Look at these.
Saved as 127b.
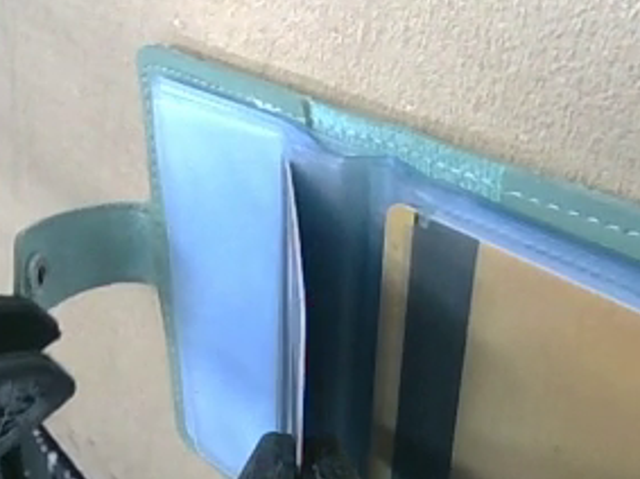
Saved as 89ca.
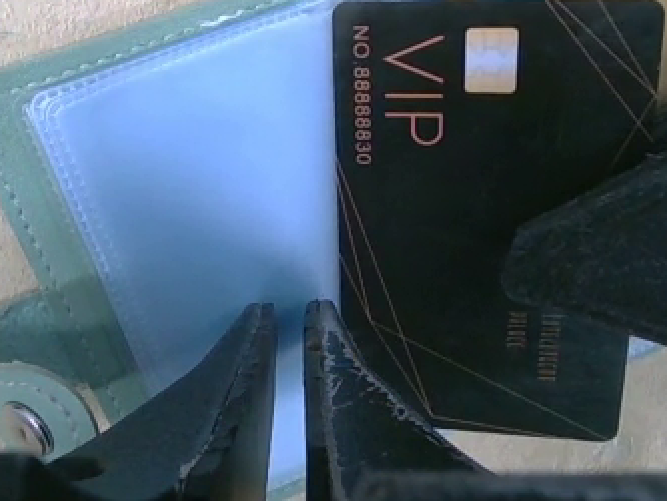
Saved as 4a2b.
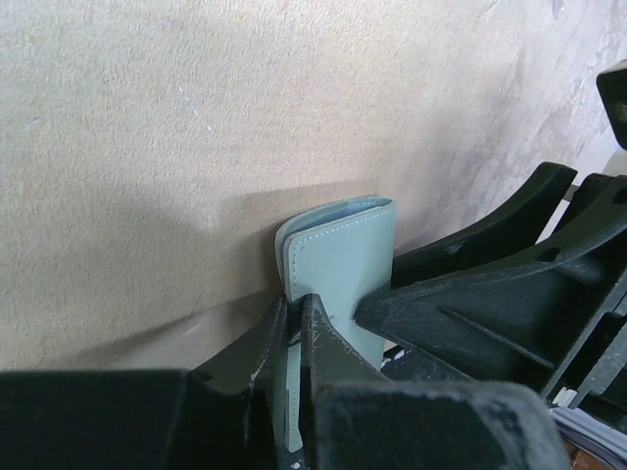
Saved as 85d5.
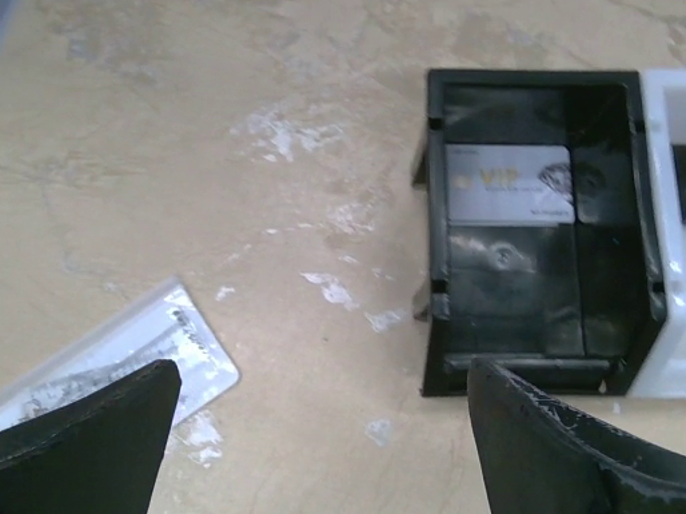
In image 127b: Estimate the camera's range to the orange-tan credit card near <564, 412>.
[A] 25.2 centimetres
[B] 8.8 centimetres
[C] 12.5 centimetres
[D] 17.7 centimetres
[C]
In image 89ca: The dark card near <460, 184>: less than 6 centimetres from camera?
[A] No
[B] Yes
[A]
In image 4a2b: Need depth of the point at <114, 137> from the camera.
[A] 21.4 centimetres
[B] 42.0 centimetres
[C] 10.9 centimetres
[C]
